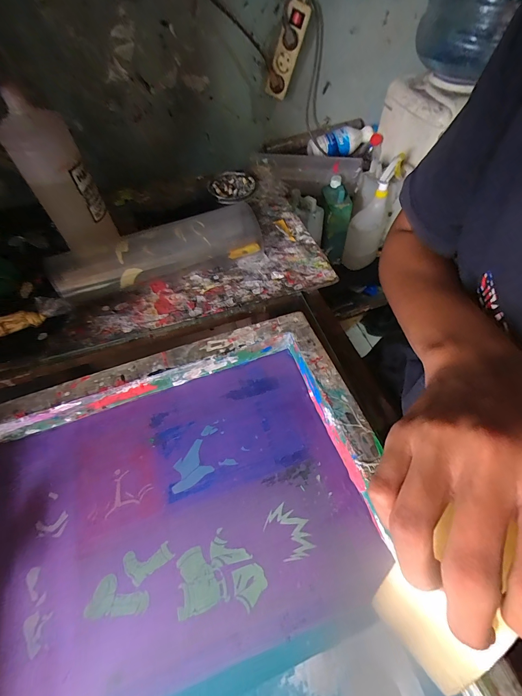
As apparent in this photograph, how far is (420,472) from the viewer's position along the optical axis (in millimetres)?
138

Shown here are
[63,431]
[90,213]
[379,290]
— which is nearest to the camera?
[63,431]

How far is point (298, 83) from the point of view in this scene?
831 mm

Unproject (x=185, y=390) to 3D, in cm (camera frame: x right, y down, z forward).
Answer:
(-9.8, 5.5, 39.5)

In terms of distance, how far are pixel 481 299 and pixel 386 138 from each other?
87.6cm

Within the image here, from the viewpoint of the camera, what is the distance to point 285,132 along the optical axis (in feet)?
3.048

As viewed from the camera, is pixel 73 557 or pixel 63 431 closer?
pixel 73 557

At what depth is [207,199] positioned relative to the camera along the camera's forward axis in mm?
654

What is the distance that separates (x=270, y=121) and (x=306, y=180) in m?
0.229

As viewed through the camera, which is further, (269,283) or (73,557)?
(269,283)

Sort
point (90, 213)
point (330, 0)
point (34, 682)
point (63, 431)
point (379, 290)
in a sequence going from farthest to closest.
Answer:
point (379, 290) → point (330, 0) → point (90, 213) → point (63, 431) → point (34, 682)

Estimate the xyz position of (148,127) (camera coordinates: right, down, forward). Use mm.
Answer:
(-305, -598, 831)

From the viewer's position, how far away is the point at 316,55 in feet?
2.669

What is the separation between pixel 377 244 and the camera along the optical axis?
863 millimetres

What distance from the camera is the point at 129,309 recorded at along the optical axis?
0.479 m

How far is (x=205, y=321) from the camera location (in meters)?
0.471

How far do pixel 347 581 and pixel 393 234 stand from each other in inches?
14.05

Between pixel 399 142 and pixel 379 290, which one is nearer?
pixel 399 142

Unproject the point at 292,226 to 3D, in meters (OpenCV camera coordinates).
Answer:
(0.059, -0.229, 0.578)

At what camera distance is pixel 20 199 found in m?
0.595

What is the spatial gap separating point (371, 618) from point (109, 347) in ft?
1.419

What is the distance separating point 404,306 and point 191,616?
337 mm

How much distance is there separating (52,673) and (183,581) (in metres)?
0.116
